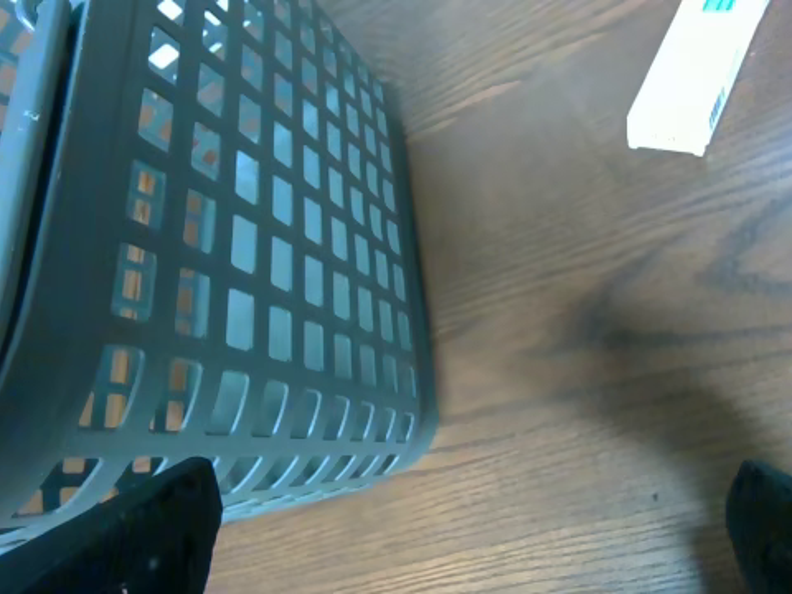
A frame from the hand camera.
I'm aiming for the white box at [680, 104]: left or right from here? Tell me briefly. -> With the gripper as reference, the white box at [680, 104] sits to the right.
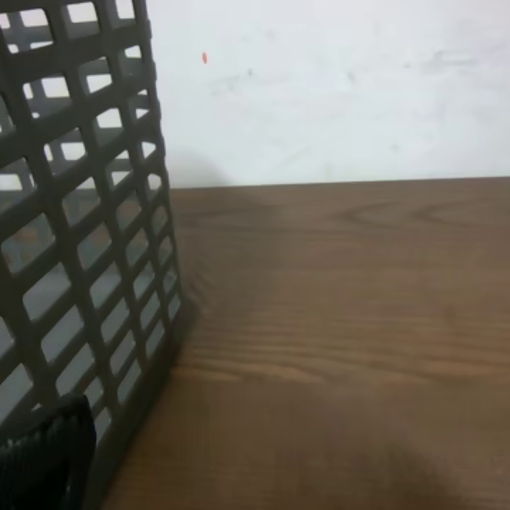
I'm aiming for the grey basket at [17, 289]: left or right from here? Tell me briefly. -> With the gripper as reference, the grey basket at [17, 289] sits to the left.
